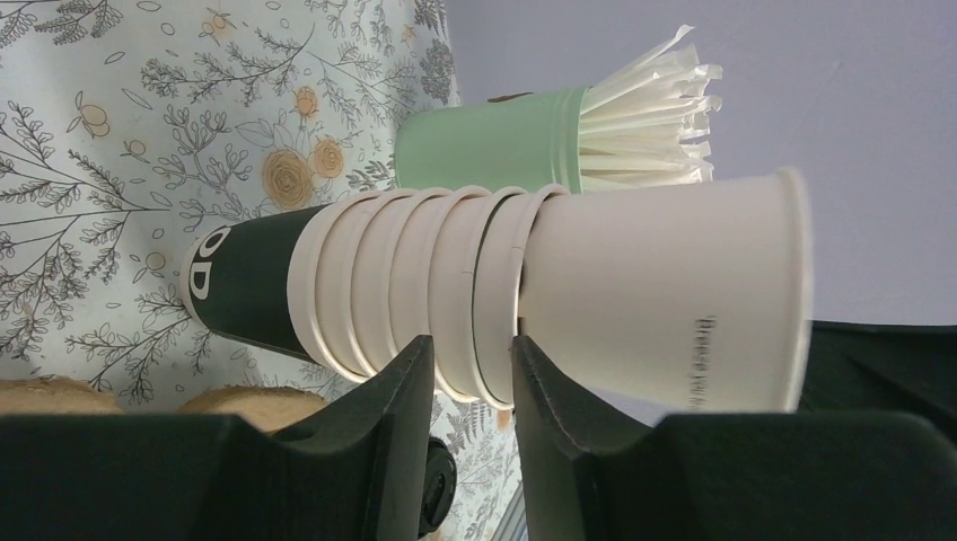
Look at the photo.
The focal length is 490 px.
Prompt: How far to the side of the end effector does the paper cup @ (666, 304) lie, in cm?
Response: 5.4 cm to the right

